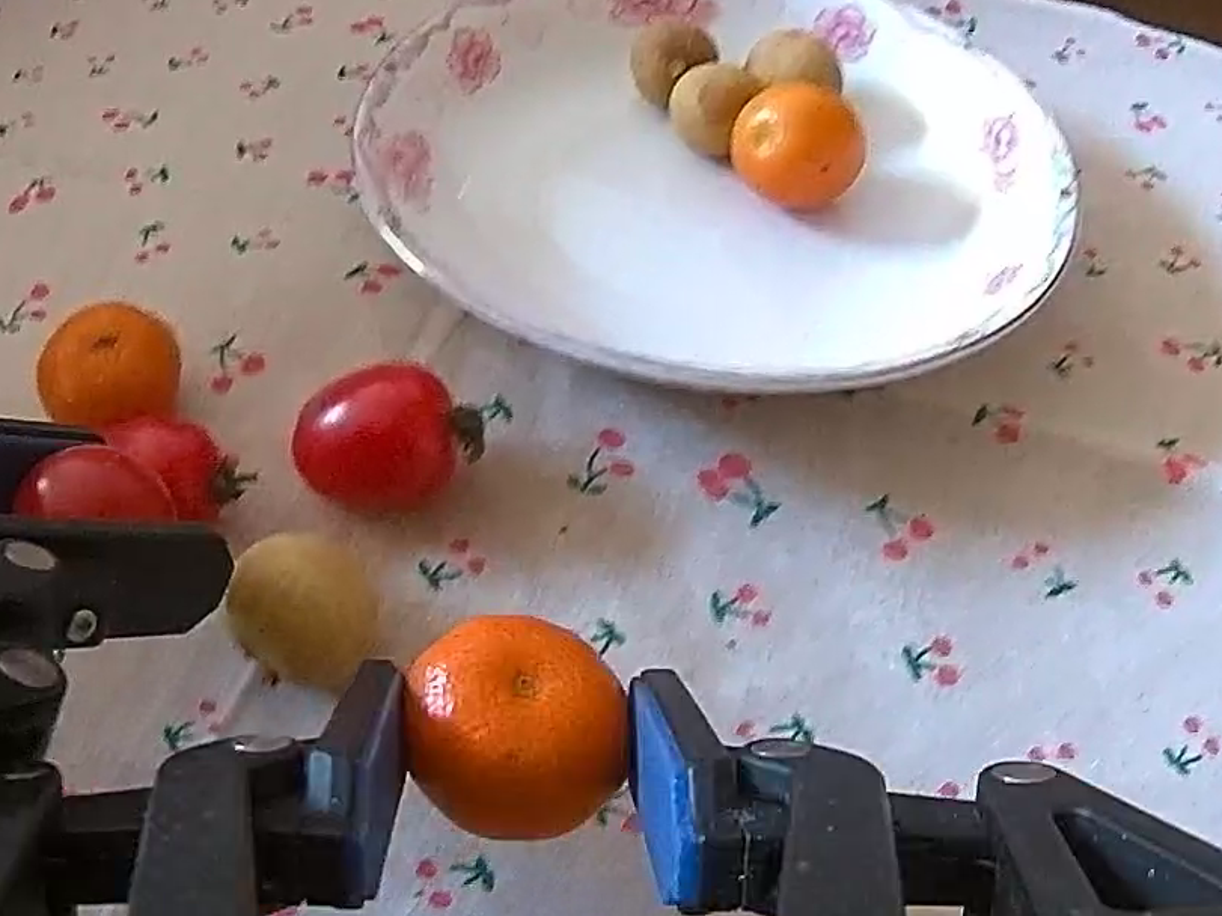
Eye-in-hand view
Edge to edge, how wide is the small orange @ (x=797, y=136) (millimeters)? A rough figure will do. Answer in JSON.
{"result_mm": 34}
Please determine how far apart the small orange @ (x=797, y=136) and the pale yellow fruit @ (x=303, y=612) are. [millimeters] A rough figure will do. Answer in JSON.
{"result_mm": 168}
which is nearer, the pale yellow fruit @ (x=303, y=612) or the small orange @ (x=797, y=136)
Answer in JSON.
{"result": "pale yellow fruit"}
